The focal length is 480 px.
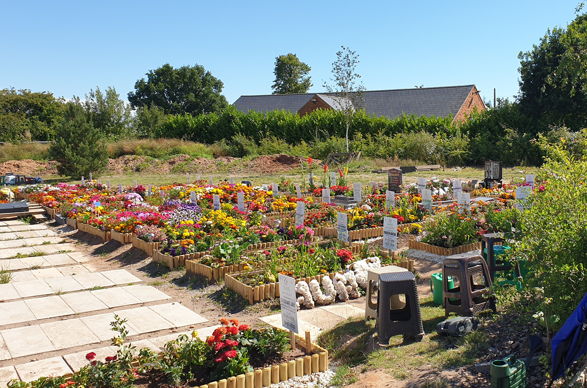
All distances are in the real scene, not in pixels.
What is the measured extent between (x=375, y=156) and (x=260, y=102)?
63.6 ft

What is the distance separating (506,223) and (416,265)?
240 cm

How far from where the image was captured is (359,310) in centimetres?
596

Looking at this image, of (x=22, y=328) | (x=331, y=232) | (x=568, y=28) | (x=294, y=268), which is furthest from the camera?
(x=568, y=28)

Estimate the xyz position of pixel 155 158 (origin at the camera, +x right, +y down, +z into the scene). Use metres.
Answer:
(-8.42, -2.19, 29.62)

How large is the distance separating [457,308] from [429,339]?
594 millimetres

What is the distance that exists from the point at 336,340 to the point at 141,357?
6.34ft

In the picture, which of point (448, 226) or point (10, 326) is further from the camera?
point (448, 226)

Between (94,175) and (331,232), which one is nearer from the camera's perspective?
(331,232)

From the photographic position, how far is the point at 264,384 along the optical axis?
4.12 metres

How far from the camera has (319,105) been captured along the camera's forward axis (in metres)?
39.6

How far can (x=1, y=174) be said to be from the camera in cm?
2425

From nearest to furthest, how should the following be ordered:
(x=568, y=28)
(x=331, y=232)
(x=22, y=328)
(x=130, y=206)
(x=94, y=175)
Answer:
(x=22, y=328) < (x=331, y=232) < (x=130, y=206) < (x=568, y=28) < (x=94, y=175)

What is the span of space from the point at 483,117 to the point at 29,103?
45998 millimetres

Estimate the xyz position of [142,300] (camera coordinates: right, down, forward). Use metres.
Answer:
(-2.10, 1.48, 6.73)

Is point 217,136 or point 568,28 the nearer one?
point 568,28

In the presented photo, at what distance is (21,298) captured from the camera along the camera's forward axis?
6.86m

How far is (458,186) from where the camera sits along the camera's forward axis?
11.1 meters

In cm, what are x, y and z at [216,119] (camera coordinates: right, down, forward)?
(-570, -552, 3594)

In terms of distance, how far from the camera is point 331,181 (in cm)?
1642

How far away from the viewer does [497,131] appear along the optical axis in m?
25.9

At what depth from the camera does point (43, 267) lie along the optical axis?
340 inches

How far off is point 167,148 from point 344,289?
2636 centimetres
